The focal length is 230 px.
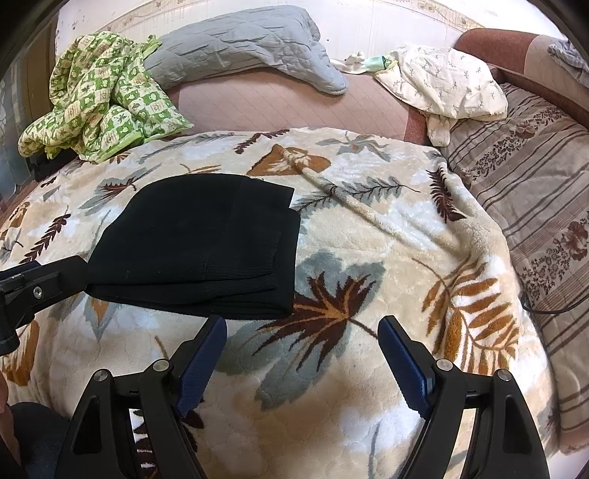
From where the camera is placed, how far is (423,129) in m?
0.53

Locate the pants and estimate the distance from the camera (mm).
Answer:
[204,244], 175 mm

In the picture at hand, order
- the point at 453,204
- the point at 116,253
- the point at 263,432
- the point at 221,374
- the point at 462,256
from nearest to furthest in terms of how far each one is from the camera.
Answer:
the point at 263,432
the point at 221,374
the point at 116,253
the point at 462,256
the point at 453,204

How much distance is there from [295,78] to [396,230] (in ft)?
1.56

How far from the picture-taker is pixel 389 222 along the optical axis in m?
0.27

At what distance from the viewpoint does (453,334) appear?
14.9cm

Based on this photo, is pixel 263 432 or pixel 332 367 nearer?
pixel 263 432

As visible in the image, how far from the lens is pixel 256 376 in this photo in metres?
0.14

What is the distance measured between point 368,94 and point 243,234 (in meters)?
0.54

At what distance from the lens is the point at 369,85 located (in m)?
0.50

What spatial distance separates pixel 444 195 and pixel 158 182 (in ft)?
1.38

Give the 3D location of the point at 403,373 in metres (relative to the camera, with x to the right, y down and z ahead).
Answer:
(0.044, 0.054, 0.077)

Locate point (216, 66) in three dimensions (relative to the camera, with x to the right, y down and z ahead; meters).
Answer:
(-0.199, -0.441, 0.449)

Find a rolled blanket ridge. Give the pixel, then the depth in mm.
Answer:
(352, 202), 288 mm

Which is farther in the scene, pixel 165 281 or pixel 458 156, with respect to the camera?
pixel 458 156

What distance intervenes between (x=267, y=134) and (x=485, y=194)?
0.49 m

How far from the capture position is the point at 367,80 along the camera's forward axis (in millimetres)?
497

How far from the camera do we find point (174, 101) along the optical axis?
1.700 ft

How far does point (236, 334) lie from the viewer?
0.17 meters
